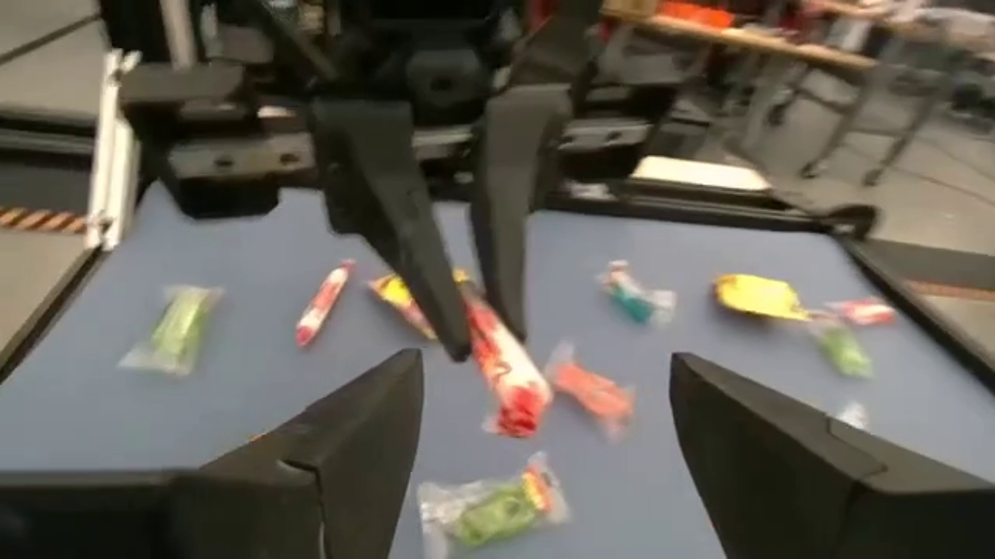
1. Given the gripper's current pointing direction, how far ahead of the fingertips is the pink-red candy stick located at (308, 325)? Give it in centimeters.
21 cm or so.
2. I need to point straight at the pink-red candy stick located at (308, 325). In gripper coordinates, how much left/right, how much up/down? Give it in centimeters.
It's 14 cm left and 9 cm down in the gripper's frame.
